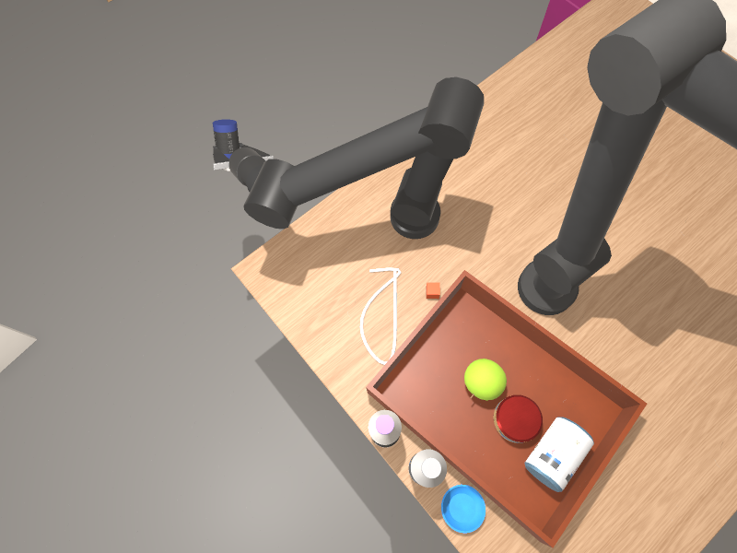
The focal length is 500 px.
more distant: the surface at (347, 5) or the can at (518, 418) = surface at (347, 5)
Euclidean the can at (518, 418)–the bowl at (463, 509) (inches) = 7.4
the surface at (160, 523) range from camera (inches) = 62.1
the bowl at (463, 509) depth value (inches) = 35.8
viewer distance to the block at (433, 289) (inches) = 40.8
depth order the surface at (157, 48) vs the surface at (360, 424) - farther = surface at (157, 48)
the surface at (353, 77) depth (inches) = 85.8
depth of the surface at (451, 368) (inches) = 39.4
